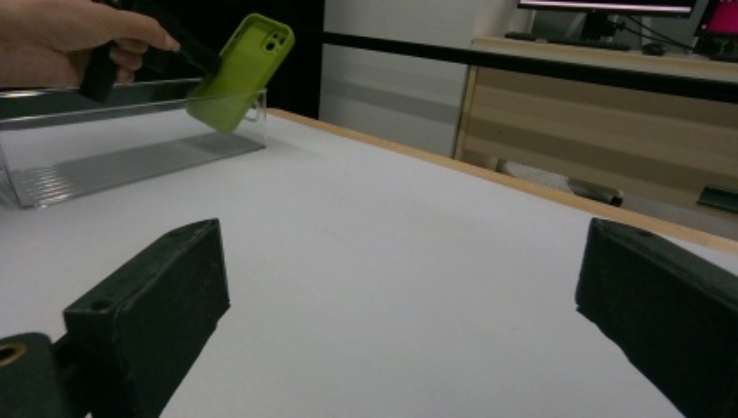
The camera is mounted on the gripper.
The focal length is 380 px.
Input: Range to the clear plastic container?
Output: 311 mm
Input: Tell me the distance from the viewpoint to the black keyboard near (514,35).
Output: 1485 mm
